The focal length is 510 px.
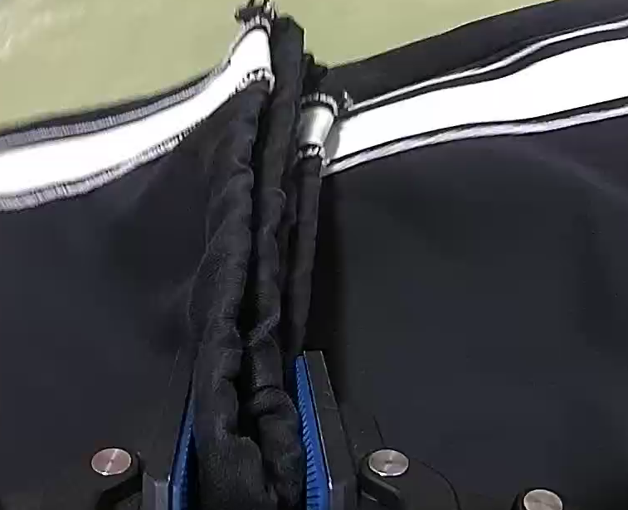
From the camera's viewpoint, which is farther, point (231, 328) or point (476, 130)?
point (476, 130)

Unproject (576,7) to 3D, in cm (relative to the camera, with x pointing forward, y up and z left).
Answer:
(19.0, 10.8, -12.2)

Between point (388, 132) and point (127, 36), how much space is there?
0.956 ft

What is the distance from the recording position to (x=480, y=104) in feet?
0.66

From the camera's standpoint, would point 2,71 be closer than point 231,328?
No

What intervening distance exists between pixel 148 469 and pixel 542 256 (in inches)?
5.22

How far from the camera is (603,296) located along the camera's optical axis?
0.463 feet

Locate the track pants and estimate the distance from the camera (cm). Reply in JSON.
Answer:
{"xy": [532, 301], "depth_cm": 14.9}

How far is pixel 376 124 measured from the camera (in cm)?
21.1

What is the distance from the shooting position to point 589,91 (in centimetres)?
18.2

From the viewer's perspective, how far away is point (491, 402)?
0.14 m

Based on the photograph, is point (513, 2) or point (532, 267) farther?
point (513, 2)

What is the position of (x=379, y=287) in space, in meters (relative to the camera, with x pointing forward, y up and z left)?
(0.168, -0.011, -0.022)

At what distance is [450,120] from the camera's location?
19.9 centimetres

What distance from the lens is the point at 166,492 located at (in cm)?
7.3

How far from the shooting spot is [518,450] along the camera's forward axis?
12.7cm

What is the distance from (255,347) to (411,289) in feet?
0.22

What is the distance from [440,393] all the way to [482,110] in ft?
0.38
